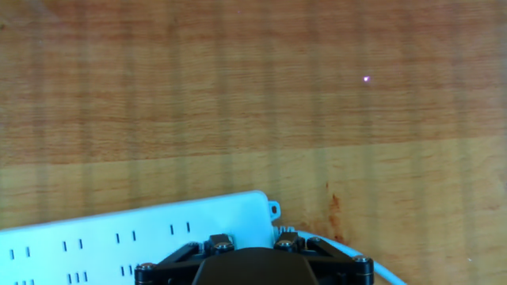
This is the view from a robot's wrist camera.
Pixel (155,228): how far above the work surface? 2.8 centimetres
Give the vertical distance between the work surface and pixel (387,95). 0.0 centimetres
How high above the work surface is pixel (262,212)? 2.5 centimetres
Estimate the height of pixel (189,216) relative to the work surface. 2.7 centimetres
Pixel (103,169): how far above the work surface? 0.0 centimetres
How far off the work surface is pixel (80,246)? 2.9 centimetres
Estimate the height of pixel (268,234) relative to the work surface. 2.5 centimetres
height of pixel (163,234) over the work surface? 2.8 centimetres
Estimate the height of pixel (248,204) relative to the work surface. 2.6 centimetres
